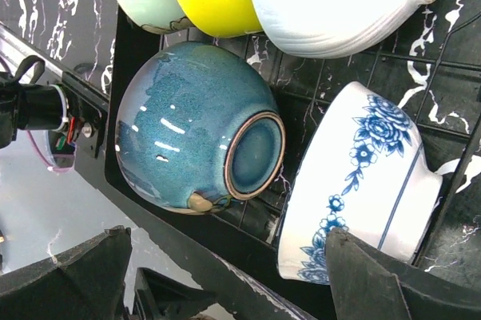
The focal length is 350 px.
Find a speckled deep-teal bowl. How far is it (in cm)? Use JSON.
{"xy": [201, 132], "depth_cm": 19.7}
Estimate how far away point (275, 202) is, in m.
0.308
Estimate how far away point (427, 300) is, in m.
0.070
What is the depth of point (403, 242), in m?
0.162
